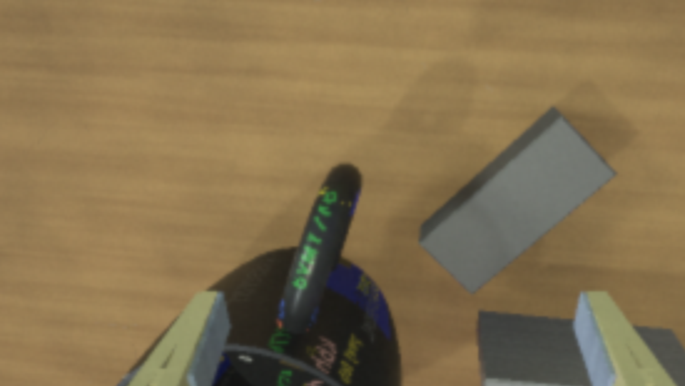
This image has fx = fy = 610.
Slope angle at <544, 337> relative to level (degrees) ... 90 degrees
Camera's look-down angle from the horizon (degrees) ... 69 degrees
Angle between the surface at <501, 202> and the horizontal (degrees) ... 0 degrees
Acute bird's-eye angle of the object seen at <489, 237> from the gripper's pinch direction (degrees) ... 45 degrees
